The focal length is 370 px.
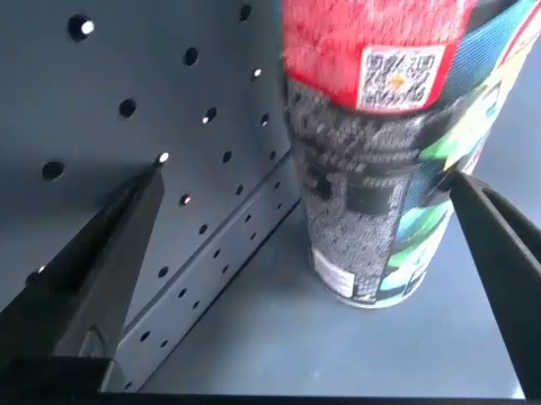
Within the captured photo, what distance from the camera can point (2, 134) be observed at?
0.078m

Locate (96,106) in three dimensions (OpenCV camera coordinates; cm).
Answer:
(-4.3, -2.4, 9.1)

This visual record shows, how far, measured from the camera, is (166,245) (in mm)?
143

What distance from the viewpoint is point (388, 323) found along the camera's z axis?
192 mm

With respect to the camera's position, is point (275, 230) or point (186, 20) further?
point (275, 230)

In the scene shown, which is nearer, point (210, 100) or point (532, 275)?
point (532, 275)

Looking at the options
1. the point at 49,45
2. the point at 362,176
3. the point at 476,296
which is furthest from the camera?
the point at 476,296

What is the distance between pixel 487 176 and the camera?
248 millimetres

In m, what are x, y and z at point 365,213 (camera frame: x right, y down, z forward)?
(0.033, 0.004, 0.128)

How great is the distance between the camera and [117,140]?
0.101 m

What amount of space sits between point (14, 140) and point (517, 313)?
4.87 inches

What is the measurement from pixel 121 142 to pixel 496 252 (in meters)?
0.107

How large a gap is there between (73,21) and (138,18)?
0.015 metres

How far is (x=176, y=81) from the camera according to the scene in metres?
0.106

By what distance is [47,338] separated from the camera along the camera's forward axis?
2.70 inches

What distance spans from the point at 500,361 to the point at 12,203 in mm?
213

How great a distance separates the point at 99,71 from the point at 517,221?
11.5 centimetres

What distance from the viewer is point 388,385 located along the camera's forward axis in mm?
174

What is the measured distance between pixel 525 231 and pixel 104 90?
11.5cm

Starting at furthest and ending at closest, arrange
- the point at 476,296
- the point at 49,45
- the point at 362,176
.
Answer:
the point at 476,296 > the point at 362,176 > the point at 49,45

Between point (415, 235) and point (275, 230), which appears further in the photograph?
point (275, 230)

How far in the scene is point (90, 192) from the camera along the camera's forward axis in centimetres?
10.3

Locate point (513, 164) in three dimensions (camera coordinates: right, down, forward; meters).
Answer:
(0.169, -0.026, 0.252)
